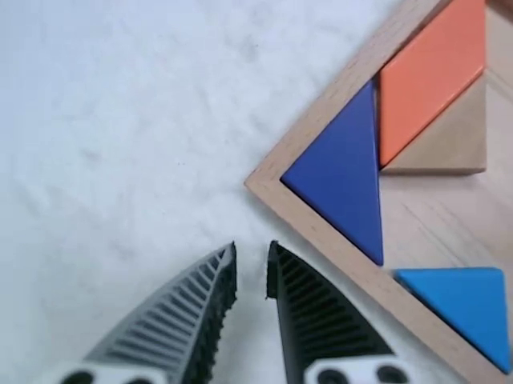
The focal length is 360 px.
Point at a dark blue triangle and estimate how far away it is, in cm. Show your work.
Position in the image: (345, 171)
Endpoints: (282, 176), (378, 172)
Size in the image = √((378 - 282)² + (176 - 172)²) = 96 px
True size ≈ 3.4 cm
Distance from the camera = focal length × true size / size in the image = 360 × 3.4 / 96 = 12.8 cm
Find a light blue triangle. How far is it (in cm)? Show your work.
Position in the image: (465, 304)
Endpoints: (448, 325), (497, 269)
Size in the image = √((497 - 448)² + (325 - 269)²) = 74 px
True size ≈ 2.5 cm
Distance from the camera = focal length × true size / size in the image = 360 × 2.5 / 74 = 12.2 cm
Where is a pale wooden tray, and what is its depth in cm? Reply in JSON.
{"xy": [321, 232], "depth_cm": 12.9}
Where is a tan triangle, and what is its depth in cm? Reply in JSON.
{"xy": [441, 147], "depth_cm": 12.3}
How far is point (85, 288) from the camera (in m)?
0.15
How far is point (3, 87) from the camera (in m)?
0.16
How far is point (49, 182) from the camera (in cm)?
15.5
